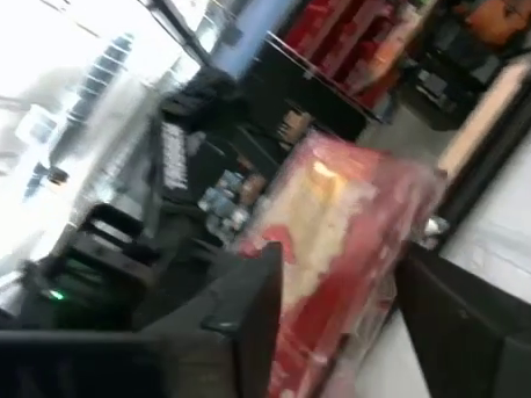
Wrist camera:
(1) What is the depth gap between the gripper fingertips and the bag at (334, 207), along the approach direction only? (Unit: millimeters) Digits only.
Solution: 13
